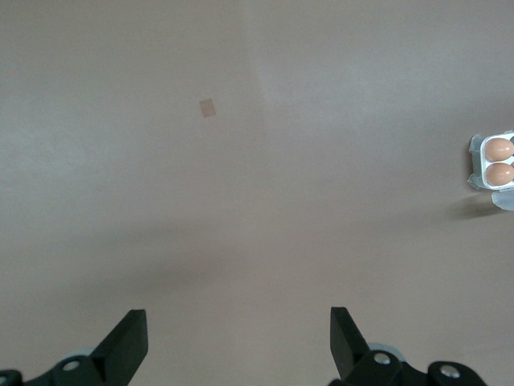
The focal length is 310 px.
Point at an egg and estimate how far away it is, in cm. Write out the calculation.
Pixel: (499, 148)
Opposite edges: (499, 137), (499, 160)
Span in pixels = 160 - 137 = 23 px
True span ≈ 3.9 cm
Depth = focal length * true span / span in pixels = 310 * 3.9 / 23 = 52.6 cm
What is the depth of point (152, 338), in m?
0.613
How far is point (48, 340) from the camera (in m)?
0.606
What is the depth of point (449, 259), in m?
0.611
